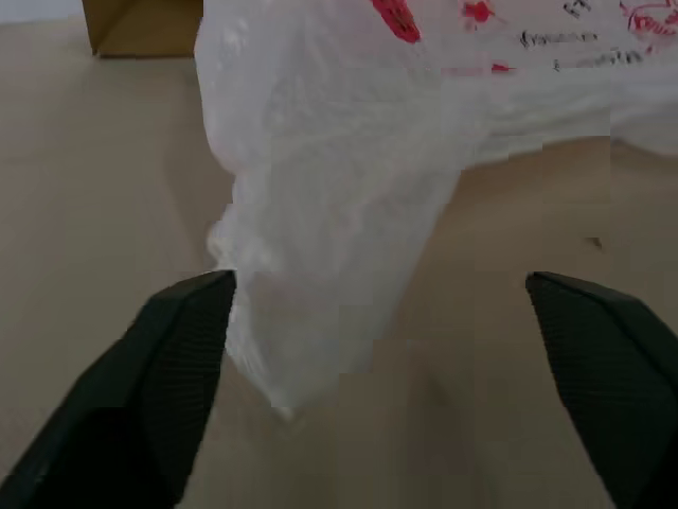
is pixel (583,440) further away than 10 cm from cam
[1] No
[2] Yes
[1] No
Give me the range from the camera to pixel (564,296).
[1] 16.7 cm
[2] 8.7 cm
[2] 8.7 cm
Give me the range from the camera to pixel (591,300).
[1] 7.7 cm
[2] 18.5 cm
[3] 11.9 cm
[1] 7.7 cm
Need depth of pixel (167,333) from the camera.
[1] 6.5 cm
[2] 3.0 cm
[1] 6.5 cm
Find the depth of pixel (208,298).
[1] 8.3 cm
[2] 35.2 cm
[3] 17.1 cm
[1] 8.3 cm
Where along the depth axis is pixel (198,301), counting from the camera?
[1] 1.7 cm
[2] 16.7 cm
[3] 7.8 cm
[4] 3.6 cm
[3] 7.8 cm
Pixel (591,300) is how far from pixel (583,440)?
[1] 2.8 cm
[2] 1.7 cm
[1] 2.8 cm
